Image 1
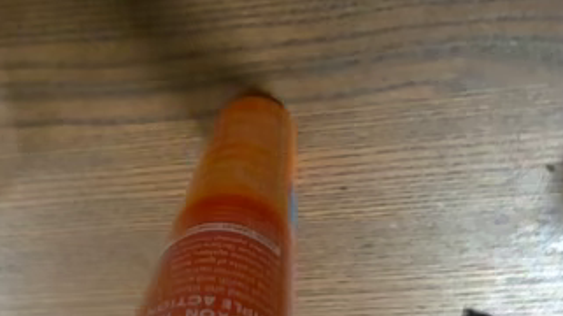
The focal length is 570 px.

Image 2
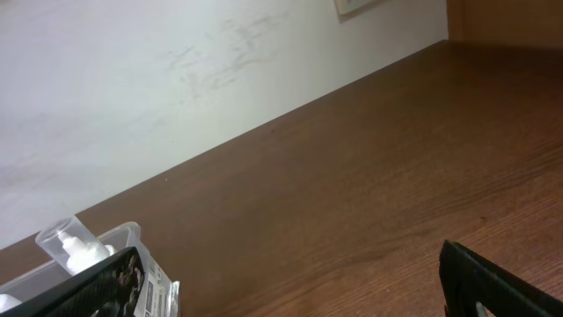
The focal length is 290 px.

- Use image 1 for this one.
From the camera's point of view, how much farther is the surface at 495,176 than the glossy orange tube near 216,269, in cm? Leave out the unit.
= 10
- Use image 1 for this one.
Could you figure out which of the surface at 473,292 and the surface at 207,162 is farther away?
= surface at 473,292
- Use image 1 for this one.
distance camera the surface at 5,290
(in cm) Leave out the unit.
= 22
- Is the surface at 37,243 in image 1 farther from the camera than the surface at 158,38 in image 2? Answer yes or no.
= no
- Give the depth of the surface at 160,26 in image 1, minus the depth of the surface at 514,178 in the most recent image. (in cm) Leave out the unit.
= -10
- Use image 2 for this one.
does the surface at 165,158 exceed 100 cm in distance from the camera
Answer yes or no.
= no
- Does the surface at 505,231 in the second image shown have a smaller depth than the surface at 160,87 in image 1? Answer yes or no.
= no
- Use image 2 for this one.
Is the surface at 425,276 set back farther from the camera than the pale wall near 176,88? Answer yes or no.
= no
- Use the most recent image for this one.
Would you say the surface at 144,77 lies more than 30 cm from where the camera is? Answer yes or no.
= yes
